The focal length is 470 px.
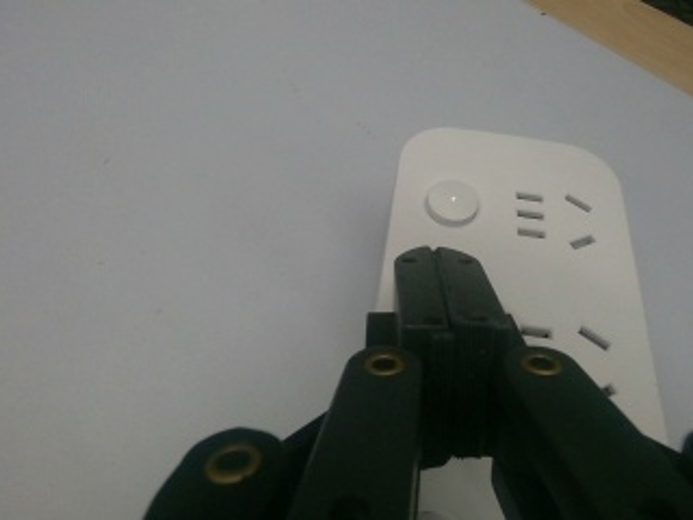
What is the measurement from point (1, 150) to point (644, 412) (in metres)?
0.224

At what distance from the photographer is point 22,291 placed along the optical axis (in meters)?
0.150

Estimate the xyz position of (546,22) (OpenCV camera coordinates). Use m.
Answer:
(0.107, -0.126, 0.242)

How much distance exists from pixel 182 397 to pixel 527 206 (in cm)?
11.2

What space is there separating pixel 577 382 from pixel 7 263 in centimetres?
16.7

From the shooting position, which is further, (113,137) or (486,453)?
(113,137)

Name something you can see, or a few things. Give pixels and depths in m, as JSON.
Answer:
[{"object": "power strip", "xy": [527, 269], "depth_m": 0.124}]

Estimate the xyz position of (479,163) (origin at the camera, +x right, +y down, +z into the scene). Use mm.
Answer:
(42, -30, 146)

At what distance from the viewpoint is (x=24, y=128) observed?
0.619ft

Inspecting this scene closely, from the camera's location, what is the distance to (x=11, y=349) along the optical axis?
0.140 meters

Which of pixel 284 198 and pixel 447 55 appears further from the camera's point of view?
pixel 447 55

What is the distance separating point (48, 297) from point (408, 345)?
12.4cm

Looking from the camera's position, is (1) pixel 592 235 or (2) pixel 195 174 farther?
(2) pixel 195 174

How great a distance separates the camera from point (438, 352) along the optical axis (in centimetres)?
7.5

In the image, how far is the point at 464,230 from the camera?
0.132 meters

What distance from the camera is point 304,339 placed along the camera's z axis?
0.143 meters

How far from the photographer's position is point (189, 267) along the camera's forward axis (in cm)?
15.6

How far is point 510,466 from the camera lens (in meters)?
0.069
